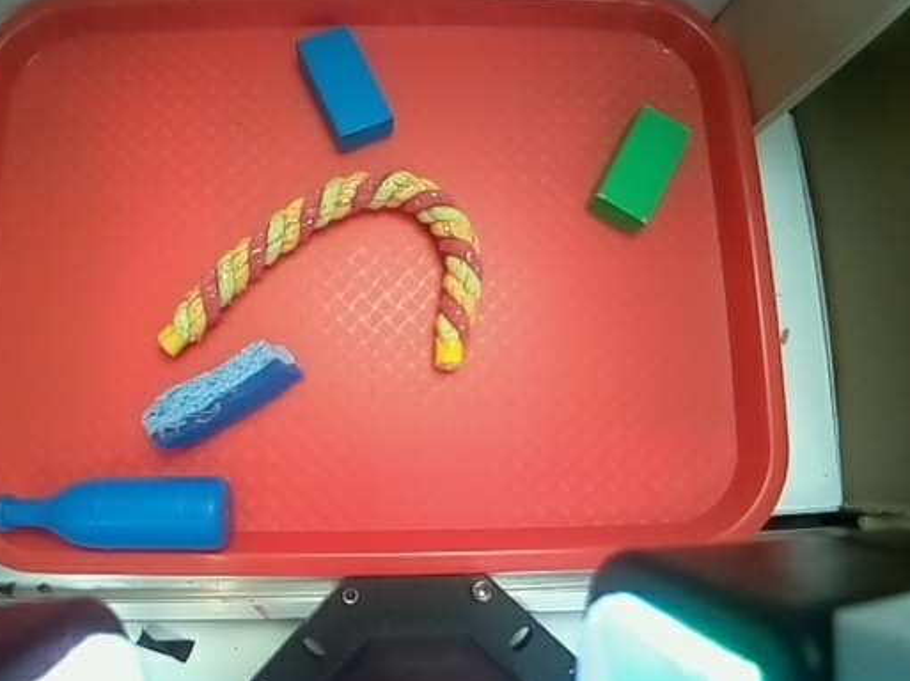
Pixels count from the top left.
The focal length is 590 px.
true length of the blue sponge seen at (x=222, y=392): 2.8 in.
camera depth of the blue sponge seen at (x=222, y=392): 10.1 in.
